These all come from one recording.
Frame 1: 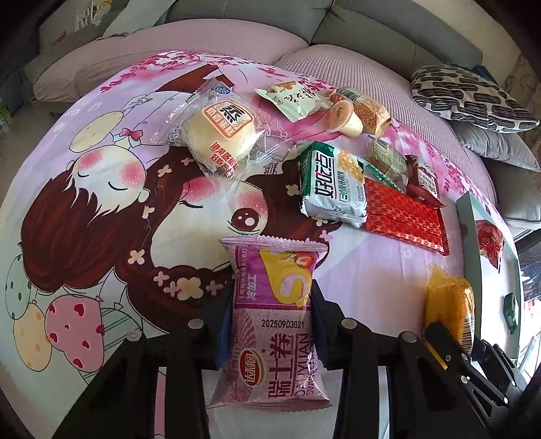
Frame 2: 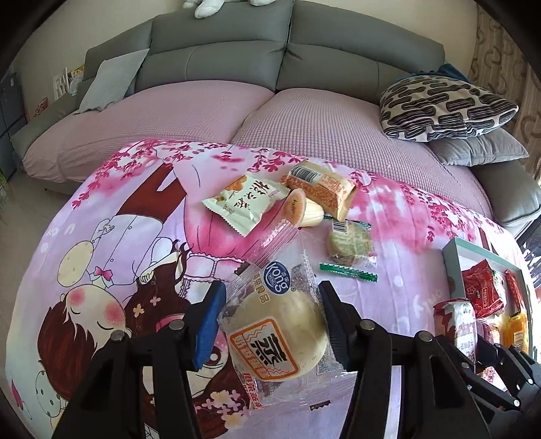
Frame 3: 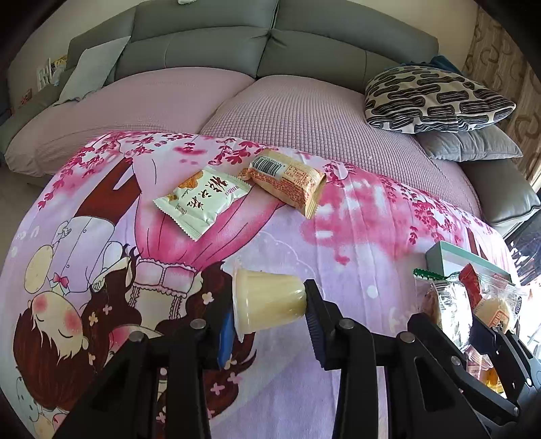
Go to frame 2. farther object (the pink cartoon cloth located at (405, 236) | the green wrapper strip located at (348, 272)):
pink cartoon cloth
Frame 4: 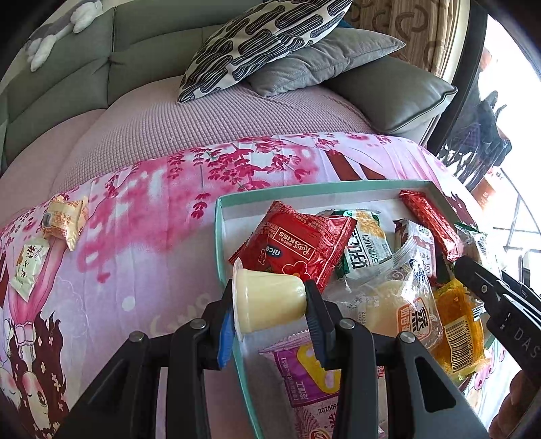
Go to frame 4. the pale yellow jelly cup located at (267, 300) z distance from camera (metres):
0.093
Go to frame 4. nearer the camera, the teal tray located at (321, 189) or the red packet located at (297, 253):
red packet
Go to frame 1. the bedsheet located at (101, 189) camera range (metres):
0.129
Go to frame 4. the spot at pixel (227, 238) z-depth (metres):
0.183
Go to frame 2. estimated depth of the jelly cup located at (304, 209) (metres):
0.210
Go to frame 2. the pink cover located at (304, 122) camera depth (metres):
0.415
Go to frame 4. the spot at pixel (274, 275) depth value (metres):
0.105
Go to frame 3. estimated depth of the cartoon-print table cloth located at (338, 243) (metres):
0.213
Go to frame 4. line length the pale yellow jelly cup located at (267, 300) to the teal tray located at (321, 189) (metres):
0.139
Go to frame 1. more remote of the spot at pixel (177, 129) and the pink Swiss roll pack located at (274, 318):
spot at pixel (177, 129)
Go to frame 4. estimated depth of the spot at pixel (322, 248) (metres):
0.135
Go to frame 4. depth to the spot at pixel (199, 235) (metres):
0.187
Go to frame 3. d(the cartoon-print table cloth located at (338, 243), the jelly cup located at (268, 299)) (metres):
0.142
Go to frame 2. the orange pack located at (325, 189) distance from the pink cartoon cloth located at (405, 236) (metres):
0.132
